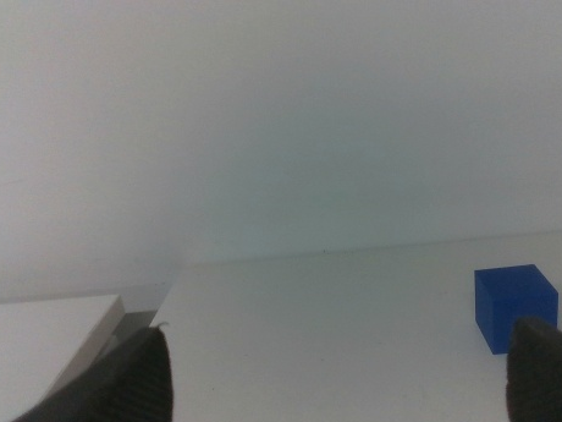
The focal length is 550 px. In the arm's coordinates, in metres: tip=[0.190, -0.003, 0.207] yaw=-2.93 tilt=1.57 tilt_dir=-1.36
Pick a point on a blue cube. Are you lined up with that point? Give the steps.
Blue cube: at (514, 291)
Going straight down, the gripper lands: below the image
Error right in the image ≈ 0.135 m
Error up in the image ≈ 0.284 m
Image right, in the arm's axes = (cos(yaw), sin(yaw)) = (cos(-2.93), sin(-2.93)) = (-0.978, -0.210)
Image up, in the arm's axes = (-sin(yaw), cos(yaw)) = (0.210, -0.978)
Move = error right × image right + error up × image up = 0.135 × (-0.978, -0.210) + 0.284 × (0.210, -0.978) = (-0.072, -0.306) m
New position = tip + move = (0.190, -0.003) + (-0.072, -0.306) = (0.118, -0.309) m
Distance to move = √((-0.072)² + (-0.306)²) = 0.314 m
Lined up (within 0.02 m)? 0.314 ≥ 0.02, so no
